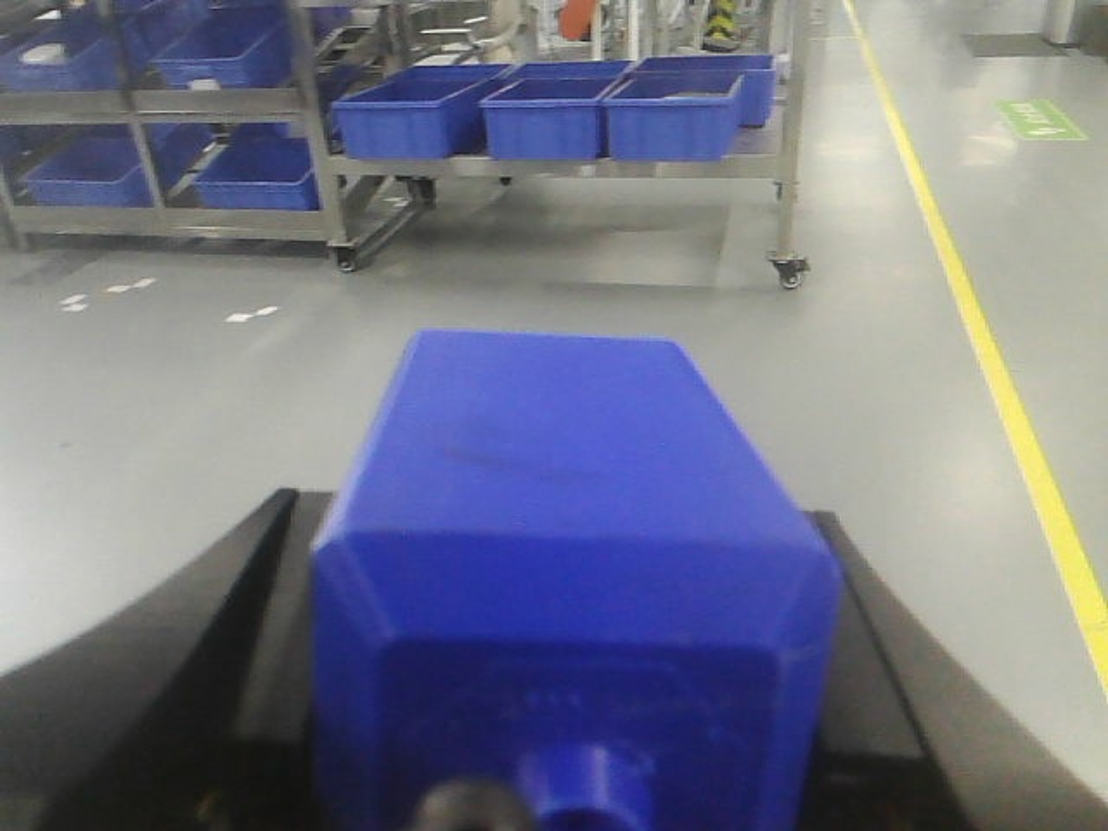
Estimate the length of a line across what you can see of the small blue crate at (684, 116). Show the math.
Actual span: about 33.6 cm
Edges: (608, 116), (734, 116)
Span in pixels = 734 - 608 = 126 px
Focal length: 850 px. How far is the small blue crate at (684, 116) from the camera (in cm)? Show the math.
Depth = focal length * actual span / span in pixels = 850 * 33.6 / 126 = 226.7 cm
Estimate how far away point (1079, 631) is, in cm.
135.8
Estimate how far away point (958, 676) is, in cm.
9.3
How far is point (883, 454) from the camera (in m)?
1.806
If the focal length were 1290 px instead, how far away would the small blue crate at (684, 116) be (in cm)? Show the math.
Depth = focal length * actual span / span in pixels = 1290 * 33.6 / 126 = 344.0 cm
